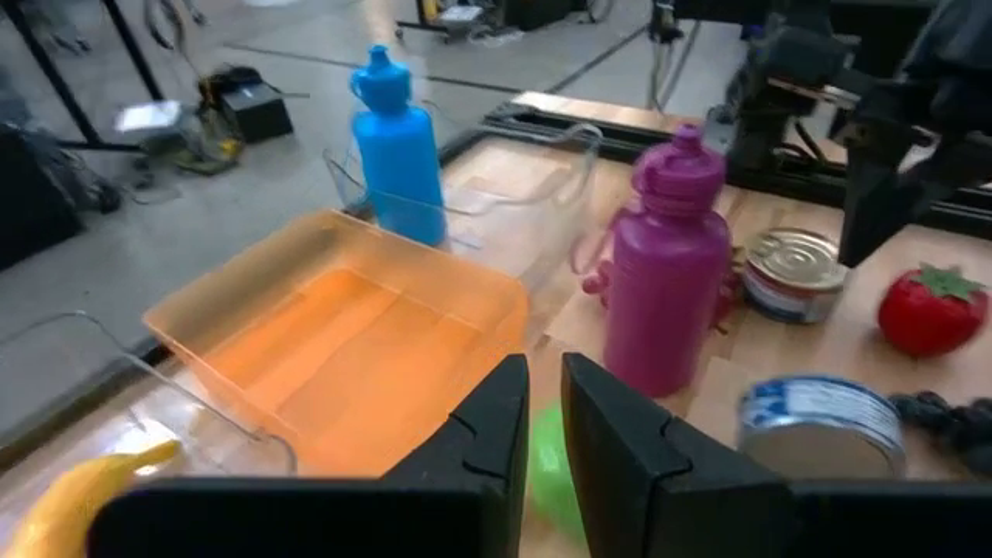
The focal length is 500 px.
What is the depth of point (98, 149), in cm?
261.9
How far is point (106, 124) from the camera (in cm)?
293.0
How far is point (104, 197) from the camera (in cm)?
241.0
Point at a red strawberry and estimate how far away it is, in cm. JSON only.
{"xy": [930, 304], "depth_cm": 36.4}
